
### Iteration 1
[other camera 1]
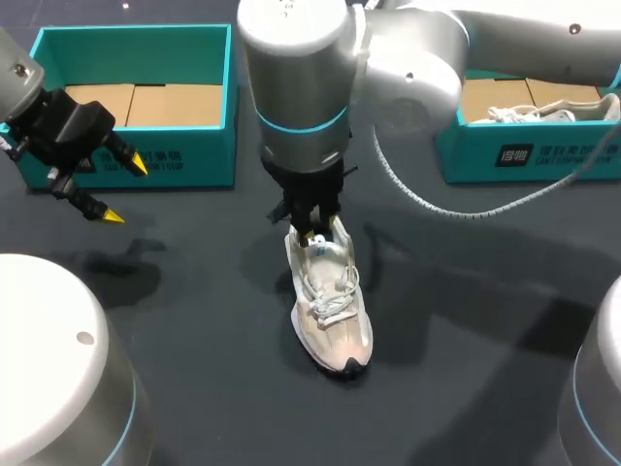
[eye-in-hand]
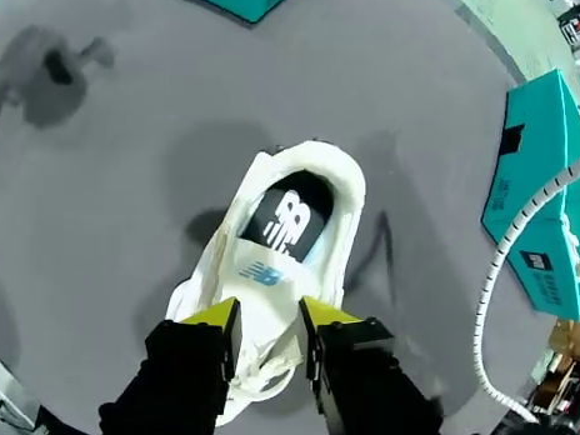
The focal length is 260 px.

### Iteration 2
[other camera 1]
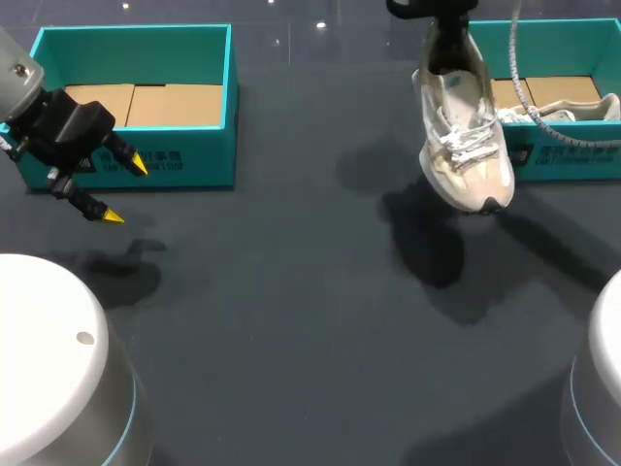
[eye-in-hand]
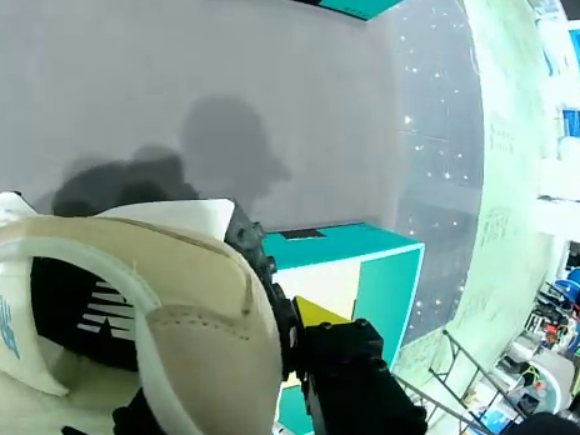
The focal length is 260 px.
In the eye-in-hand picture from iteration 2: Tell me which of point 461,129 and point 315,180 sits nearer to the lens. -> Point 315,180.
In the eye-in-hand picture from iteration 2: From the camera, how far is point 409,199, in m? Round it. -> 0.52 m.
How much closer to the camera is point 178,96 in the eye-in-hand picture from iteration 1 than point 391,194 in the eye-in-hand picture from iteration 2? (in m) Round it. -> 0.26 m.
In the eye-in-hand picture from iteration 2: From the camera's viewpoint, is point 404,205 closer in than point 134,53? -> No.
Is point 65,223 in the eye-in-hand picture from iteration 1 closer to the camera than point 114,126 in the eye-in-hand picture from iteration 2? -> Yes.
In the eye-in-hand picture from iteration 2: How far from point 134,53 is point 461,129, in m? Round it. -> 0.73 m.
